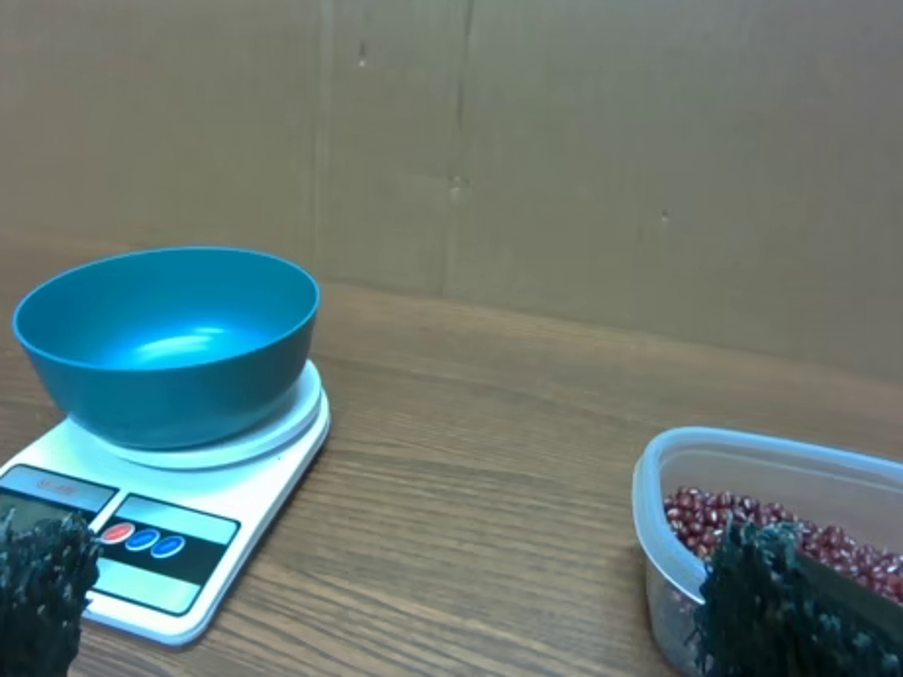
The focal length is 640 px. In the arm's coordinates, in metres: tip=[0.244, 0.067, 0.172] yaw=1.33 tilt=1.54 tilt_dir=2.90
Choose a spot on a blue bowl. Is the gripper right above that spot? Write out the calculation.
Blue bowl: at (165, 331)
Spot straight below the gripper: below the image
Gap right in the image ~ -0.164 m
Gap up in the image ~ 0.325 m
Image right, in the arm's axes = (cos(yaw), sin(yaw)) = (cos(1.33), sin(1.33)) = (0.238, 0.971)
Image up, in the arm's axes = (-sin(yaw), cos(yaw)) = (-0.971, 0.238)
Move = gap right * image right + gap up * image up = -0.164 * (0.238, 0.971) + 0.325 * (-0.971, 0.238) = (-0.355, -0.082) m
Goal = tip + move = (0.244, 0.067) + (-0.355, -0.082) = (-0.111, -0.015) m
Length of the move = sqrt((-0.355)**2 + (-0.082)**2) = 0.364 m
Lined up (within 0.02 m)? 0.364 >= 0.02, so no
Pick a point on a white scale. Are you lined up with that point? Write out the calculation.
White scale: at (179, 507)
Spot straight below the gripper: below the image
Gap right in the image ~ -0.111 m
Gap up in the image ~ 0.183 m
Image right, in the arm's axes = (cos(yaw), sin(yaw)) = (cos(1.33), sin(1.33)) = (0.238, 0.971)
Image up, in the arm's axes = (-sin(yaw), cos(yaw)) = (-0.971, 0.238)
Move = gap right * image right + gap up * image up = -0.111 * (0.238, 0.971) + 0.183 * (-0.971, 0.238) = (-0.204, -0.064) m
Goal = tip + move = (0.244, 0.067) + (-0.204, -0.064) = (0.040, 0.003) m
Length of the move = sqrt((-0.204)**2 + (-0.064)**2) = 0.214 m
Lined up (within 0.02 m)? 0.214 >= 0.02, so no
